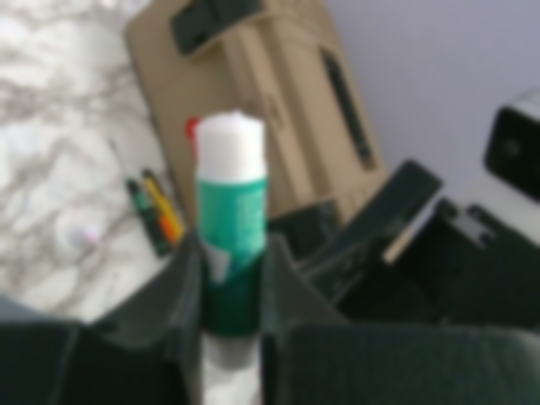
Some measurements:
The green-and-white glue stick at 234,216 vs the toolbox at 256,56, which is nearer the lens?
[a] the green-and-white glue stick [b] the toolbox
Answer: [a]
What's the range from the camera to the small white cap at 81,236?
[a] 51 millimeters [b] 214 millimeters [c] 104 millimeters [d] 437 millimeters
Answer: [d]
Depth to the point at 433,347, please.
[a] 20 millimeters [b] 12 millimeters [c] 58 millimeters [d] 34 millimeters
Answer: [d]
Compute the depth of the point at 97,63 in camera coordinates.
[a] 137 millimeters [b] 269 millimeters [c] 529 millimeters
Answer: [c]
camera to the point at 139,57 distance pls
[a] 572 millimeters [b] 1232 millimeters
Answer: [a]
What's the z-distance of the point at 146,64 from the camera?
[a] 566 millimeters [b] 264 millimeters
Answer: [a]
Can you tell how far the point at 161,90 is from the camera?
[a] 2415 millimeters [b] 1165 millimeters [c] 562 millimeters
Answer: [c]
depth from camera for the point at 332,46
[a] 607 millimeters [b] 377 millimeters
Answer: [a]
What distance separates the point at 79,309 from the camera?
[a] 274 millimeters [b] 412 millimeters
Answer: [b]
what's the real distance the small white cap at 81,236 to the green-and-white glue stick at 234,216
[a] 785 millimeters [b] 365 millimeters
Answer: [b]
